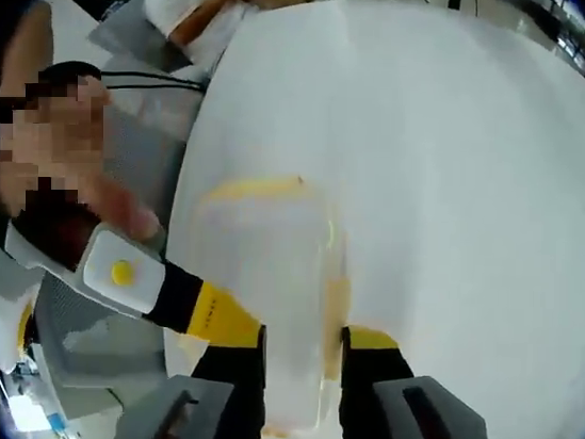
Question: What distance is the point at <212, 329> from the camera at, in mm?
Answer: approx. 80 millimeters

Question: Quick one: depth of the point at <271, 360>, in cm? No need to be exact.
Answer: approx. 19 centimeters

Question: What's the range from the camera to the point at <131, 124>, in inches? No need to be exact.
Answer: approx. 9 inches

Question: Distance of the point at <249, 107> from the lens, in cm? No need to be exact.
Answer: approx. 26 centimeters

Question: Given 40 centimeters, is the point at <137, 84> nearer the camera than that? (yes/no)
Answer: yes

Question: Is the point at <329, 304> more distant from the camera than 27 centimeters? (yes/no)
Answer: no

